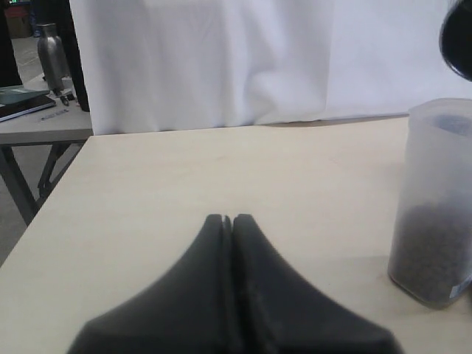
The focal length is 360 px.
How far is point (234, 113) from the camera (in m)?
0.661
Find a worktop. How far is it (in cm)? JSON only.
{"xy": [244, 170], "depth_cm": 53.6}
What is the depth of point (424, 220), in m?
0.273
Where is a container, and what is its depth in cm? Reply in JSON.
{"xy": [434, 199], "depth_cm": 25.8}
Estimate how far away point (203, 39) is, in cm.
58.9
